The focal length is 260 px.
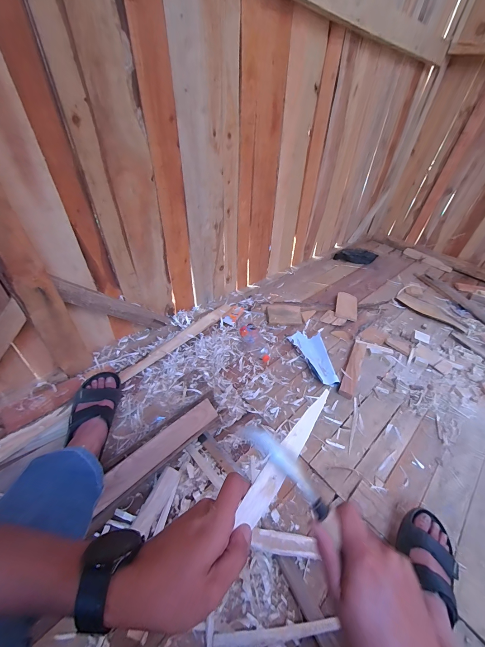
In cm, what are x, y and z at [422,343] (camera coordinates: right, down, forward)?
(75.8, 8.5, 111.6)

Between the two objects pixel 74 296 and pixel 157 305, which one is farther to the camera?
pixel 157 305

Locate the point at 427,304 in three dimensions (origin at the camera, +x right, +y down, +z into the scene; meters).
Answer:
(0.943, -0.098, 1.352)

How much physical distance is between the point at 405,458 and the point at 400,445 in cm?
3.9

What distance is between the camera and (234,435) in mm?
762

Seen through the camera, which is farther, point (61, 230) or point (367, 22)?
point (367, 22)

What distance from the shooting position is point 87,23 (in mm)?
515

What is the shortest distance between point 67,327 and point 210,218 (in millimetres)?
572

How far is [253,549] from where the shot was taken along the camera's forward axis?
571mm

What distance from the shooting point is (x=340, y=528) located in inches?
9.92

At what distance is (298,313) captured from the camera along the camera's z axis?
46.00 inches

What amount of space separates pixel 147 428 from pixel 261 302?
0.72m

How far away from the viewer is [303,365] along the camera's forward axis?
3.232 feet

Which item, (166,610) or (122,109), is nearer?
(166,610)

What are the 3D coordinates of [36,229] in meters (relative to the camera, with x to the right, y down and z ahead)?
(-0.471, -0.214, 0.605)

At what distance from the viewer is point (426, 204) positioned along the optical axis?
173.4cm

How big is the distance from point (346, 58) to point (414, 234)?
1.21 meters

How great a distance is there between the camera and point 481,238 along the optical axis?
1.58 meters

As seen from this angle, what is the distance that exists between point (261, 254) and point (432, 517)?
1.05 m

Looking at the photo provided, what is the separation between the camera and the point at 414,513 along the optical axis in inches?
23.43

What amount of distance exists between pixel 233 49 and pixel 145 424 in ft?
3.48

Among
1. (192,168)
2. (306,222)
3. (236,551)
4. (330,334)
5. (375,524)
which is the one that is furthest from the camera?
(306,222)

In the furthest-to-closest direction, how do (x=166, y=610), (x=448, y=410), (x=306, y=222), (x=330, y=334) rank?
(x=306, y=222), (x=330, y=334), (x=448, y=410), (x=166, y=610)
